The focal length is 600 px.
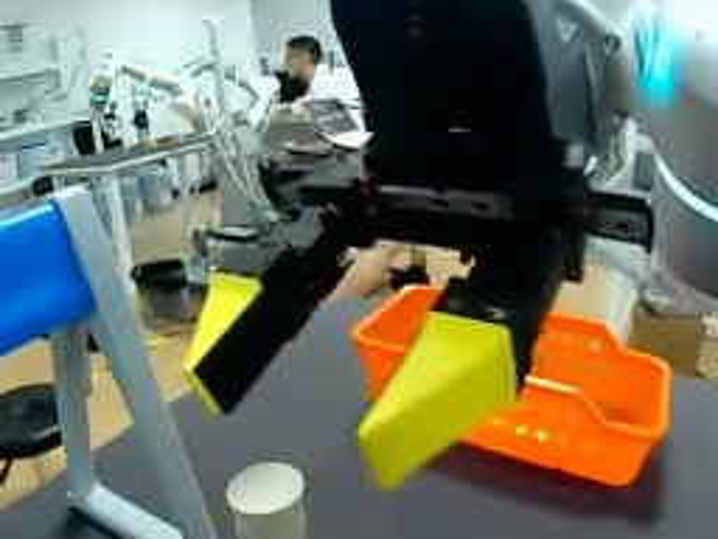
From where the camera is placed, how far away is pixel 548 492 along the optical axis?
0.462 m

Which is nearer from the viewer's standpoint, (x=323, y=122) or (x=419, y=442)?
(x=419, y=442)

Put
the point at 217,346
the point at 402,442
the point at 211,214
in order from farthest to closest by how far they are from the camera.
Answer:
1. the point at 211,214
2. the point at 217,346
3. the point at 402,442

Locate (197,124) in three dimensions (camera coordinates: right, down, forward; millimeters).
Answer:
(-767, -737, 2831)

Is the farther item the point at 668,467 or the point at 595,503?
the point at 668,467

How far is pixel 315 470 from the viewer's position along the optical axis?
49.2cm

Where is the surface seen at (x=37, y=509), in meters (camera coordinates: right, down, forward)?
(-0.273, 0.200, 0.425)

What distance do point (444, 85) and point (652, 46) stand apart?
0.137 m

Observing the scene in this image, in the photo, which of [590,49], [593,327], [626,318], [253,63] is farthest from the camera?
[253,63]

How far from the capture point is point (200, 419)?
563mm

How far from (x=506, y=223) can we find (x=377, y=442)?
82 mm

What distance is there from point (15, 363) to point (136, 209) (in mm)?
2622

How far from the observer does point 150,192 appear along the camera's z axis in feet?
16.136

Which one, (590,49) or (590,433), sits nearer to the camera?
(590,49)

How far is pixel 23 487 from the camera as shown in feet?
5.047

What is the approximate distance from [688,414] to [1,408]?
147.5 cm

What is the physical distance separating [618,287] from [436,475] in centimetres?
156.4

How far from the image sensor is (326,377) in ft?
2.115

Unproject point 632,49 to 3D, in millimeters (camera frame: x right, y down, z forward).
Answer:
(123, -101, 233)

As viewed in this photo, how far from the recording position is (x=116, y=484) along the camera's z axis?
0.466 metres

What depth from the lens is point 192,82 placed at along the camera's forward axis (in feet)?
8.871

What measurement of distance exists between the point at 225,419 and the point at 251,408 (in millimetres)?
32

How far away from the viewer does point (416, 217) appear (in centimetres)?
19.7
